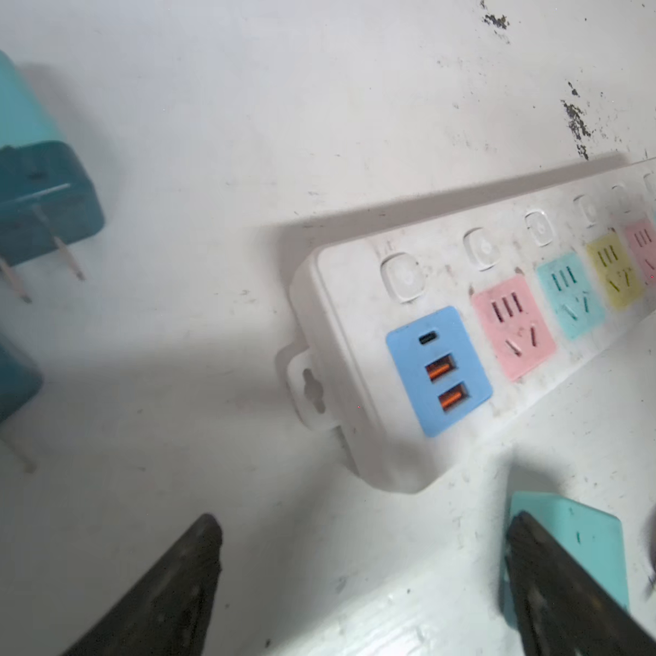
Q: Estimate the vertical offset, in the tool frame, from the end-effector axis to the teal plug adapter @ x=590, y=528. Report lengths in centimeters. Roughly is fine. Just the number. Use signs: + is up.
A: -4
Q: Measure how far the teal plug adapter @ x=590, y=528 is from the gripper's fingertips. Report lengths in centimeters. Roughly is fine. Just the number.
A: 10
